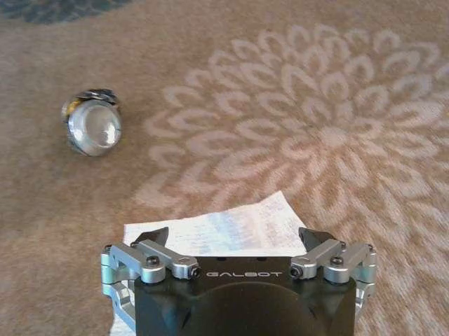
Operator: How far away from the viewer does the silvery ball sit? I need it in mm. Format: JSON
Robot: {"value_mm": 304}
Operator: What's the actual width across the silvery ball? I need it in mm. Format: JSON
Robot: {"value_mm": 59}
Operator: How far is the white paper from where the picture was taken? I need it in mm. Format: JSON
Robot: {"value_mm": 273}
